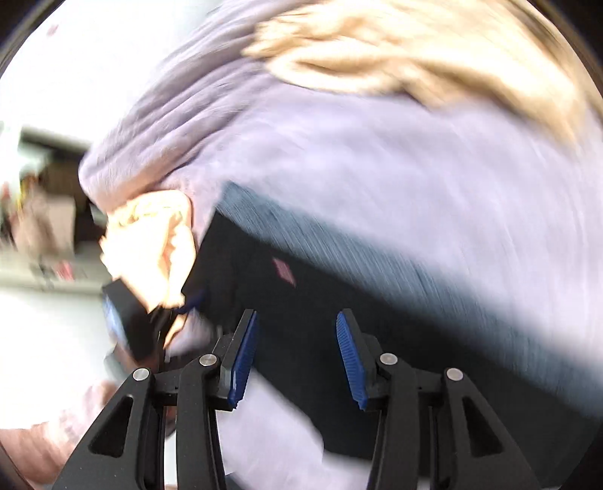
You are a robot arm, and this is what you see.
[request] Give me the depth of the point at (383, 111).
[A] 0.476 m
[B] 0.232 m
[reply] [B] 0.232 m
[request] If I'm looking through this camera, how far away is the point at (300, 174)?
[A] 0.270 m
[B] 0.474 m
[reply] [A] 0.270 m
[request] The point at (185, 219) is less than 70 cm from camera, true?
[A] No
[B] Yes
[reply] [B] Yes
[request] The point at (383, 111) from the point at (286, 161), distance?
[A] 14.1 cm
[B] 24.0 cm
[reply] [A] 14.1 cm
